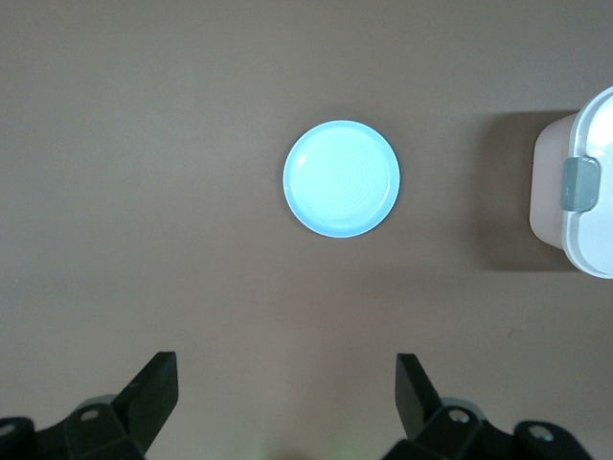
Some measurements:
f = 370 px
(1) What's the depth to the spot at column 152, row 324?
A: 665 mm
B: 336 mm
C: 1315 mm
Solution: A: 665 mm
(2) Estimate depth: the spot at column 537, row 208.
A: 277 mm
B: 565 mm
C: 194 mm
D: 396 mm
Solution: B: 565 mm
(3) How far is the spot at column 389, row 352 from where the picture was taken?
A: 388 mm
B: 652 mm
Solution: B: 652 mm
(4) Give the depth of the spot at column 444, row 426 relative to the camera.
A: 101 mm
B: 61 mm
Solution: A: 101 mm
(5) Need depth of the spot at column 271, row 291 from the camera.
A: 432 mm
B: 962 mm
C: 645 mm
D: 1436 mm
Solution: C: 645 mm
(6) Need depth of the spot at column 162, row 187 from the camera.
A: 886 mm
B: 626 mm
Solution: B: 626 mm
(7) From where this photo was taken, how far away is the spot at column 306, row 329?
A: 376 mm
B: 653 mm
C: 1133 mm
Solution: B: 653 mm
(8) In the actual world, the spot at column 271, row 291 is how far from the spot at column 152, row 324?
A: 124 mm
B: 226 mm
C: 409 mm
Solution: B: 226 mm
